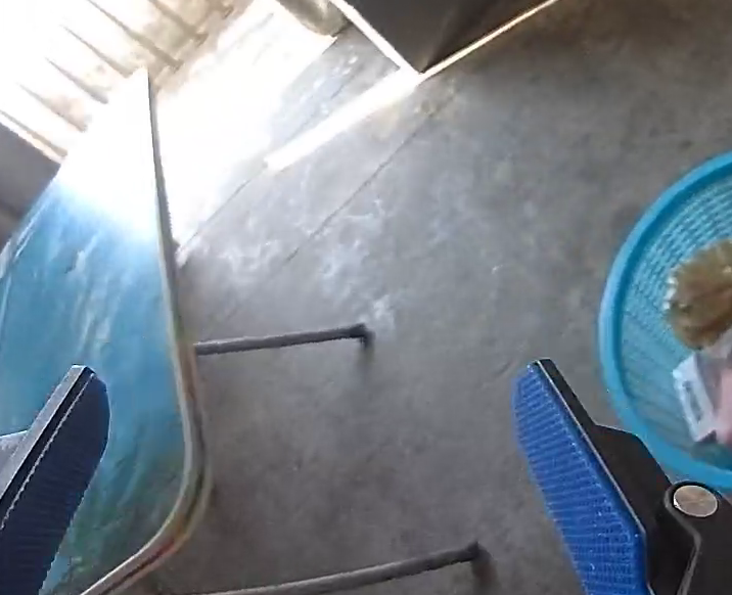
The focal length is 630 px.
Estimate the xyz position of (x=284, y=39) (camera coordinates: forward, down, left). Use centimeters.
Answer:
(168.8, -74.1, 22.9)

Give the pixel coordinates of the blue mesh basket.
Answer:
(620, 300)

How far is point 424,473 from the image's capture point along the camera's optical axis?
0.74 metres

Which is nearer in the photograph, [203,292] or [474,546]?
[474,546]

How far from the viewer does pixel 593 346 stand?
0.67m

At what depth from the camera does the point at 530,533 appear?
622 mm

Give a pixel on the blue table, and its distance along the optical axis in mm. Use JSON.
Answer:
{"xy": [83, 300], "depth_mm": 442}

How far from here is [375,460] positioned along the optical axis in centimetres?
80.4

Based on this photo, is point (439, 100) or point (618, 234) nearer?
point (618, 234)

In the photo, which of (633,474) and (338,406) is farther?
(338,406)

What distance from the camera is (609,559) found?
80 millimetres

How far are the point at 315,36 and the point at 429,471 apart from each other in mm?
1142

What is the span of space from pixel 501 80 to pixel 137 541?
3.001ft

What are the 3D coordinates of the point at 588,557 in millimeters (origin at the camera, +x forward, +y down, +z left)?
(87, 41, -35)

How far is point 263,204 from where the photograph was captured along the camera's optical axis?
130.0 centimetres

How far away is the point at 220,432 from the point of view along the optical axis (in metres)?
1.04

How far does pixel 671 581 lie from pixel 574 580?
58.0 cm

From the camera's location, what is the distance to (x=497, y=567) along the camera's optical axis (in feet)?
2.05

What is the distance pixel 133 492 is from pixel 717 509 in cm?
26.6
